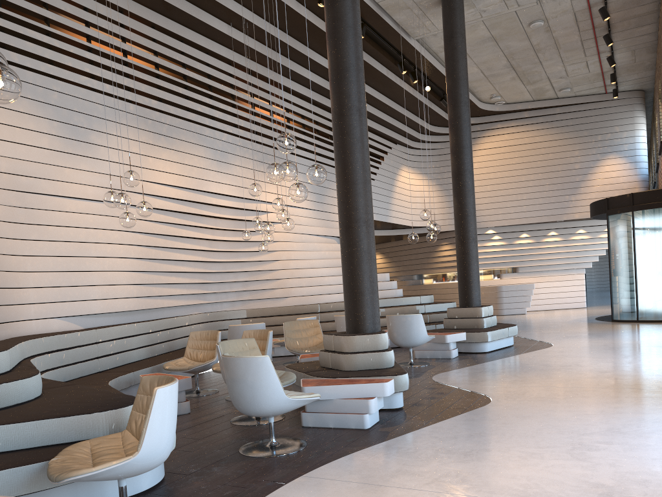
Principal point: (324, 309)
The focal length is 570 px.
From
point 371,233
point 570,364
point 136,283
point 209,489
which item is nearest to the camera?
point 209,489

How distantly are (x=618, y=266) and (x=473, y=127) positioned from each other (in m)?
6.69

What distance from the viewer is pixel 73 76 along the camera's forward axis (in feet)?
23.1

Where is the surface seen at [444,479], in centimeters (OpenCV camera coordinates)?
(73, 103, 347)

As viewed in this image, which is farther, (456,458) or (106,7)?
(106,7)

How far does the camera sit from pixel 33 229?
21.3 ft

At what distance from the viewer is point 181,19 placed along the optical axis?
28.3 ft

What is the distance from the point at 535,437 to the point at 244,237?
6198 millimetres

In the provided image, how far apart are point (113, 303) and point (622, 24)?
11311 millimetres

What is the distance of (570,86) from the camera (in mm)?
15291

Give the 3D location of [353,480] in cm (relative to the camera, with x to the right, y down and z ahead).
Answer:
(18, 106, 356)

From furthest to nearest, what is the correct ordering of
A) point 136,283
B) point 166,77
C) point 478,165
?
point 478,165 → point 166,77 → point 136,283

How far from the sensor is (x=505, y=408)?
17.1ft

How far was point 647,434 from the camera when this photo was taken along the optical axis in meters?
4.10

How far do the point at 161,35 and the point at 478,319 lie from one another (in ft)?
21.8

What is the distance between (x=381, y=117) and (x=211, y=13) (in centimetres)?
648

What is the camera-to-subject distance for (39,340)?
581 centimetres

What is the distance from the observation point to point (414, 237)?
8.65 m

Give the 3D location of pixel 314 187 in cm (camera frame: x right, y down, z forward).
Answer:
(-21, -261, 1217)

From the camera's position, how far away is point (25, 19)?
656cm

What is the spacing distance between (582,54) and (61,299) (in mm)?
12450

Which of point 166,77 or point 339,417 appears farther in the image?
point 166,77

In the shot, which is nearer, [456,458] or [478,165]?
[456,458]
